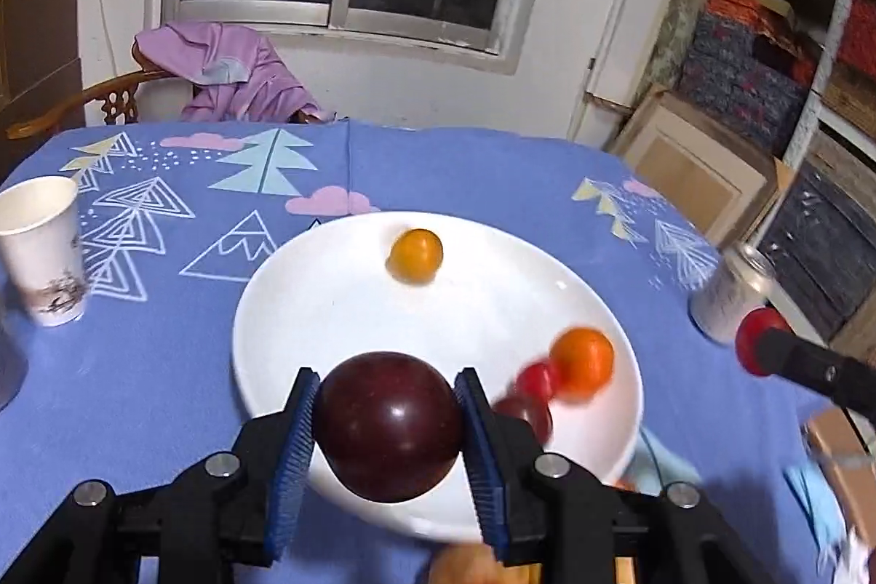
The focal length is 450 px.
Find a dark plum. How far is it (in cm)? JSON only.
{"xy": [389, 425], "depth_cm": 9.4}
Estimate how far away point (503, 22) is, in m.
1.32
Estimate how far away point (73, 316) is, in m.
0.26
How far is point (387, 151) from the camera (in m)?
0.52
